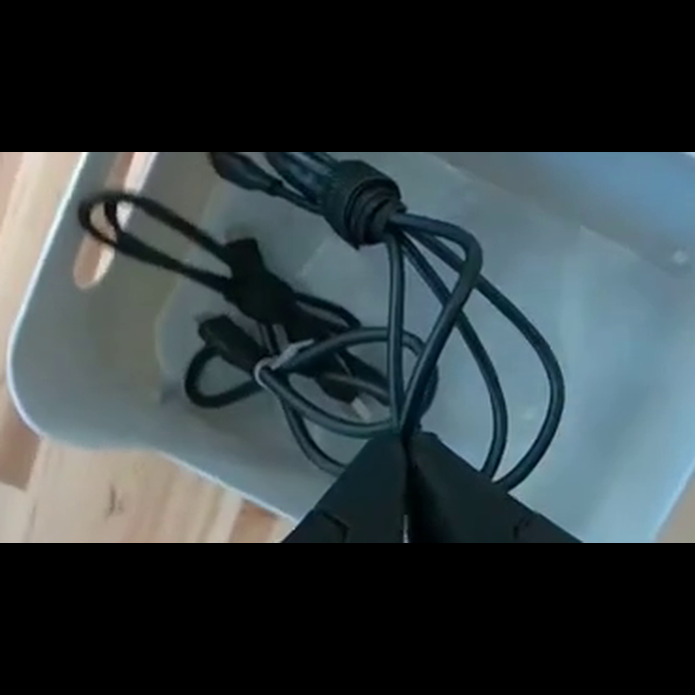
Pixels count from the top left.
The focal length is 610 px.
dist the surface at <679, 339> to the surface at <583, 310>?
Roughly 3.4cm.
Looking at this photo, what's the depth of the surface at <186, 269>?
Roughly 18.9cm.
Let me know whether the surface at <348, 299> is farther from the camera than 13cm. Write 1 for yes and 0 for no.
1
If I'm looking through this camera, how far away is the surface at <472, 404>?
Roughly 23.0cm.
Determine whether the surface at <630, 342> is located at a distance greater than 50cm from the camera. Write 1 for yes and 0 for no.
0
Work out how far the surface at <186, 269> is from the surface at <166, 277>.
Roughly 3.9cm.
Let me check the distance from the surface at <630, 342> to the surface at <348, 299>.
Roughly 10.4cm.
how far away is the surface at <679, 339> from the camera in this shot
Roughly 20.4cm.
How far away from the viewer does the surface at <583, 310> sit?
Roughly 22.5cm.
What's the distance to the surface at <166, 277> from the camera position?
Roughly 22.4cm.
